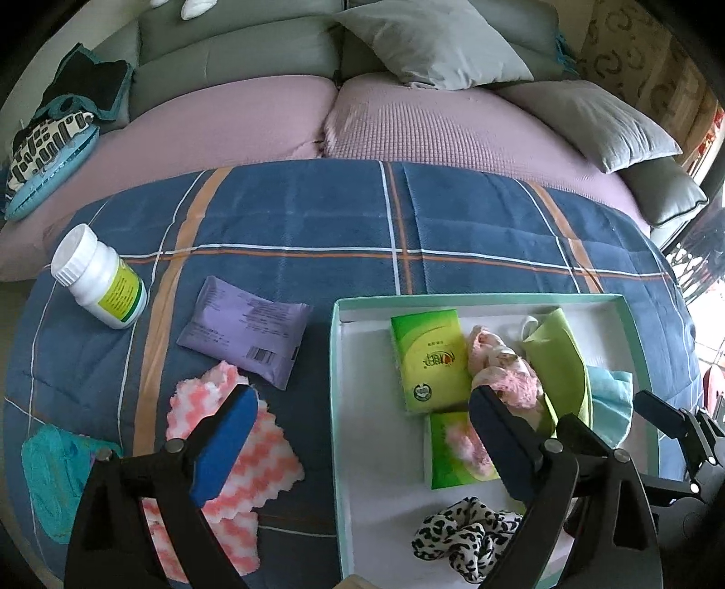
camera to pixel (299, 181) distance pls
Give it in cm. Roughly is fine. about 27 cm
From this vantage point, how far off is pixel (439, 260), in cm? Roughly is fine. about 23 cm
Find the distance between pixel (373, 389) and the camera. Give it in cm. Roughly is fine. about 18 cm
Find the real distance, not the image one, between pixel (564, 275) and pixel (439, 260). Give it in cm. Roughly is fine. about 15 cm
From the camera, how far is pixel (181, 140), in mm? about 356 mm
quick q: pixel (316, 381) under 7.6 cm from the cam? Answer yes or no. no
